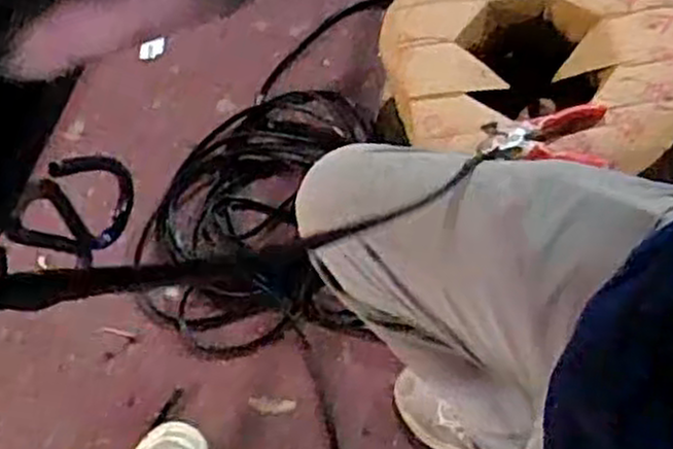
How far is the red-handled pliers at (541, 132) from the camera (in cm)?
108.3
